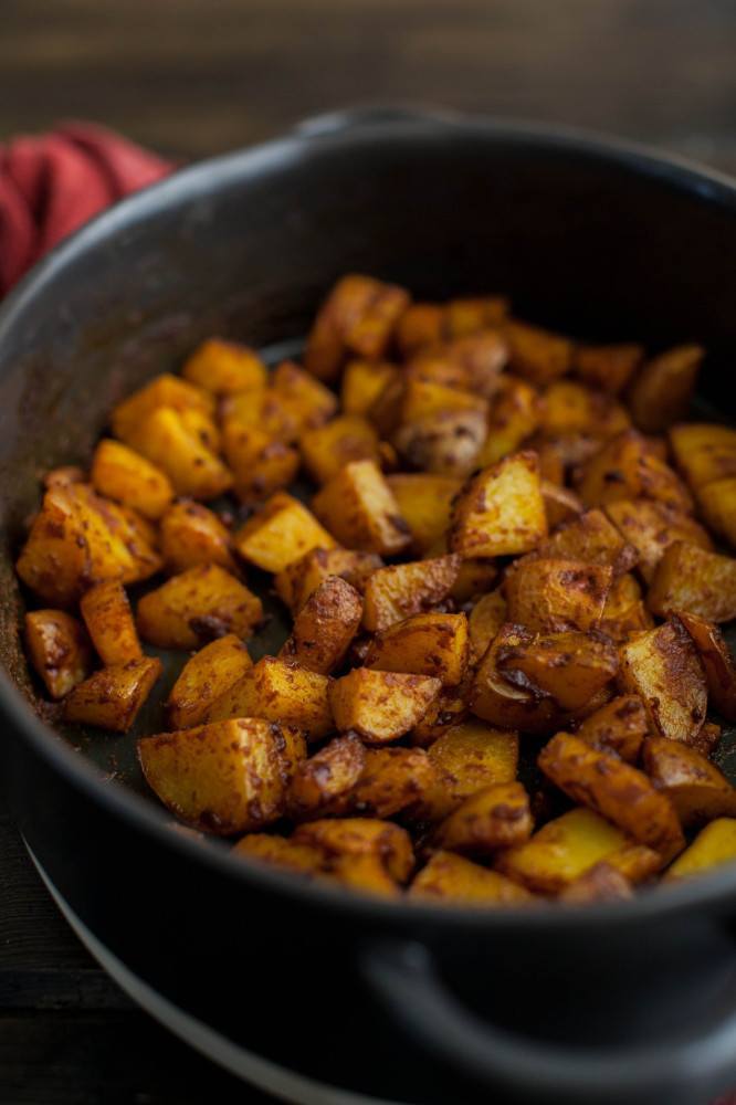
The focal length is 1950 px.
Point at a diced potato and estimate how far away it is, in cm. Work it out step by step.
Location: (220, 772)
Edge pixels: (143, 768), (286, 777)
Apparent size = sqrt((286 - 143)^2 + (777 - 768)^2) = 143 px
Real size ≈ 3.6 cm
Distance = focal length * real size / apparent size = 1950 * 3.6 / 143 = 49.1 cm
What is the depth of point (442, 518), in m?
0.575
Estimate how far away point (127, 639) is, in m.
0.540
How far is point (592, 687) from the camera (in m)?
0.498
